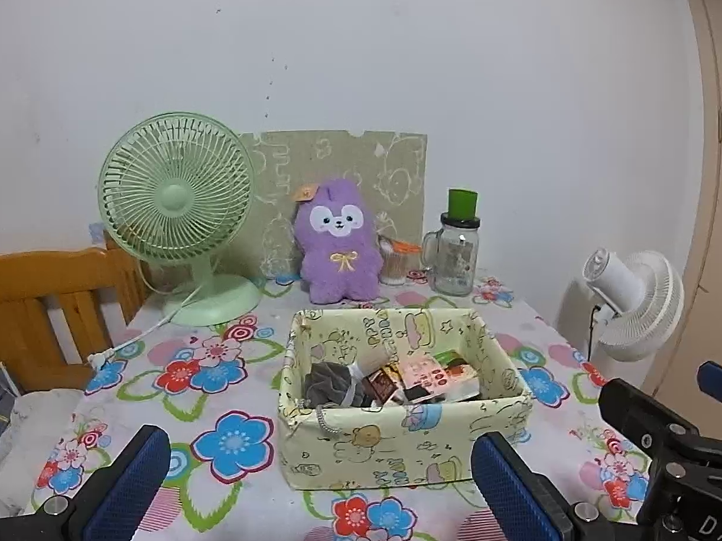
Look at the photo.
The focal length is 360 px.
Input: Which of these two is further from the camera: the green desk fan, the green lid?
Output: The green lid
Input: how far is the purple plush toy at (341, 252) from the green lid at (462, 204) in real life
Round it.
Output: 22 cm
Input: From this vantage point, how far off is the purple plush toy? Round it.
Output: 58 cm
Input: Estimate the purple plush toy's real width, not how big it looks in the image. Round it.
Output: 13 cm
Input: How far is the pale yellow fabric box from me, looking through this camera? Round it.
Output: 25 cm
